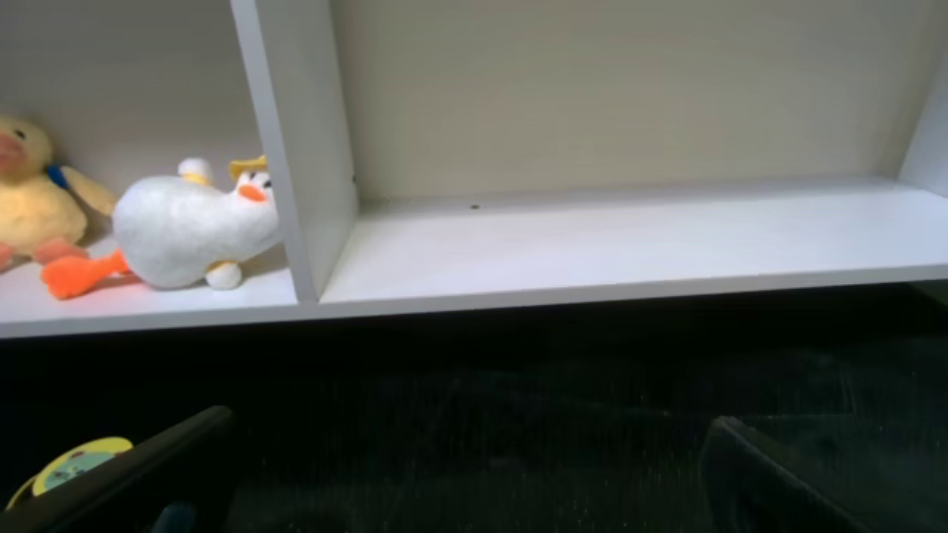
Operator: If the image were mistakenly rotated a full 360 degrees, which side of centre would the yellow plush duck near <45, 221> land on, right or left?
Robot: left
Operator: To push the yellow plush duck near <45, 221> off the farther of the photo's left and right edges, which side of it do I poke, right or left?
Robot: left
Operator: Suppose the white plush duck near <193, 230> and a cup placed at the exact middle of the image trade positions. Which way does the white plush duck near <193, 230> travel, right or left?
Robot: right
